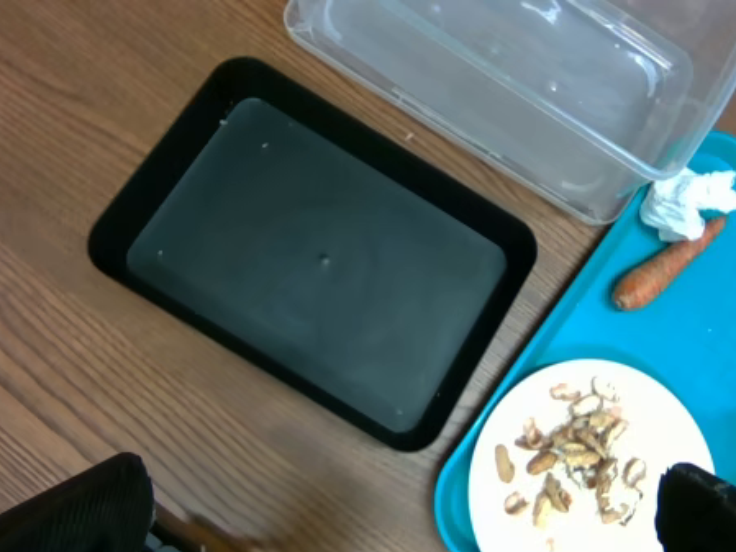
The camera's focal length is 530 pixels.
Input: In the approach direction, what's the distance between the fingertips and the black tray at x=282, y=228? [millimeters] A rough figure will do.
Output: 310
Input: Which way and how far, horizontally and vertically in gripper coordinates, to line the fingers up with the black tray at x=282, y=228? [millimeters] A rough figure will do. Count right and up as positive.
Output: -92, -58
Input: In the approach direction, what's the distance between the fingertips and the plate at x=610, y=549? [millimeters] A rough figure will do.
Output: 193
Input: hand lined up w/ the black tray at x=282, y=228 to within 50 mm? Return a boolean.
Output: False
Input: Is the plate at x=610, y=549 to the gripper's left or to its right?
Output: right
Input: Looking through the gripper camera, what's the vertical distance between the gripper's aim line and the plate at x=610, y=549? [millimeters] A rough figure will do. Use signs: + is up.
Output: -262
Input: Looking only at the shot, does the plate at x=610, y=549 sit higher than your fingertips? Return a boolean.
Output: False
